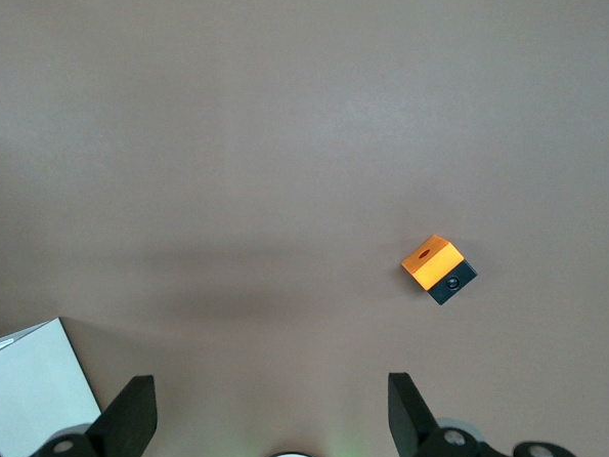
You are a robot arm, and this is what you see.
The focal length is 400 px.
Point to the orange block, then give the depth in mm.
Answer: [437, 267], 573 millimetres
